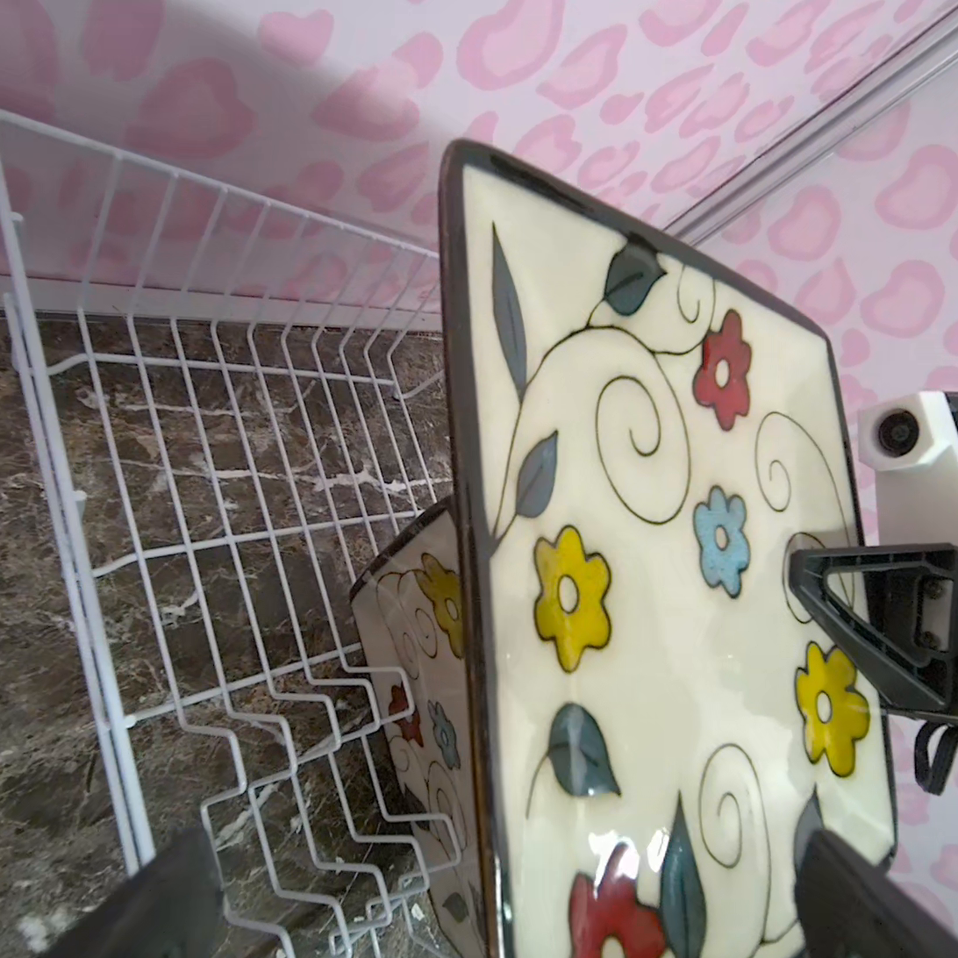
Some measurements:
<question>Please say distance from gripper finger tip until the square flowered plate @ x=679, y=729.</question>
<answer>9.0 cm</answer>
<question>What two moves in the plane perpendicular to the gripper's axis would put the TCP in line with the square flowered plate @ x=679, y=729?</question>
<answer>5.0 cm to the right and 3.8 cm down</answer>
